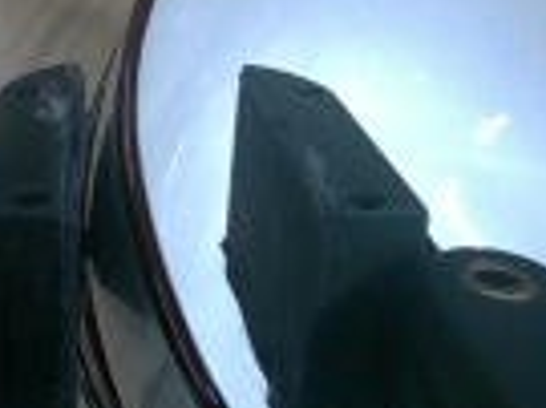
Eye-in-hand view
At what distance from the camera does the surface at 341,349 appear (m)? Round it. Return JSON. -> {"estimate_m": 0.08}
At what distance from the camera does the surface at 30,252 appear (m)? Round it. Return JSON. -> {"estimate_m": 0.08}
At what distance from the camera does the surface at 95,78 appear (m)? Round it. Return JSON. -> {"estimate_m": 0.23}
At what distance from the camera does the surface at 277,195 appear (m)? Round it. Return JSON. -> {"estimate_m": 0.09}
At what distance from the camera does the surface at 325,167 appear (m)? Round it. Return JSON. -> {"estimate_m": 0.08}
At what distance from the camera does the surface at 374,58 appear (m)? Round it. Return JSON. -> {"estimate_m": 0.17}
